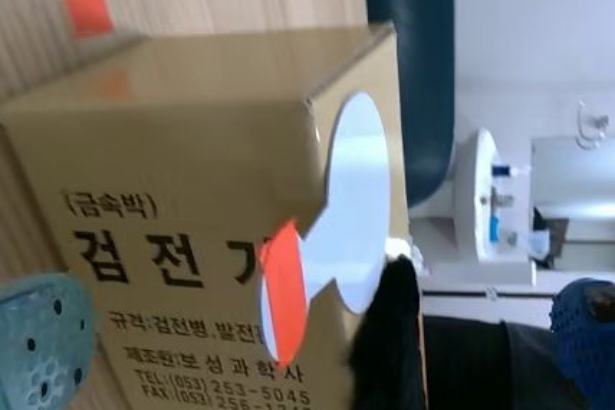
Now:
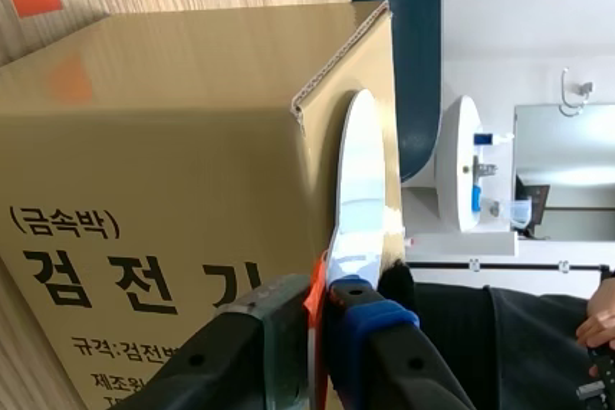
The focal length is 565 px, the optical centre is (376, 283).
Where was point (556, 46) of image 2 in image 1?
[573, 81]
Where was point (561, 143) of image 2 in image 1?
[579, 176]
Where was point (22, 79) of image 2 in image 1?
[80, 86]
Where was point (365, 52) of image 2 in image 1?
[373, 64]
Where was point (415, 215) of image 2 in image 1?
[433, 244]
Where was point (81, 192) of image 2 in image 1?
[126, 176]
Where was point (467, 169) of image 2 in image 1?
[485, 199]
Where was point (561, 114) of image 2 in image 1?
[578, 147]
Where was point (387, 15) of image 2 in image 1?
[392, 34]
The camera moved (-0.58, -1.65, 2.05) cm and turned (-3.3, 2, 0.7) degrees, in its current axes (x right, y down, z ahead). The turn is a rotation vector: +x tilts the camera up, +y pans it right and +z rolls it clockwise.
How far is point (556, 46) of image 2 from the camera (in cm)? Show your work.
In image 1: (573, 81)
Lens distortion: small
Without the rotation = (573, 81) rotated by (3.3, -2, -0.7) degrees = (553, 44)
Parallax in x = 553 - 556 = -3 px, too small to triangulate
Depth by eye ≈ 260.5 cm
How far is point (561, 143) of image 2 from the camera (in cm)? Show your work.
In image 1: (579, 176)
Lens distortion: small
Without the rotation = (579, 176) rotated by (3.3, -2, -0.7) degrees = (558, 141)
Parallax in x = 558 - 561 = -3 px, too small to triangulate
Depth by eye ≈ 303.6 cm
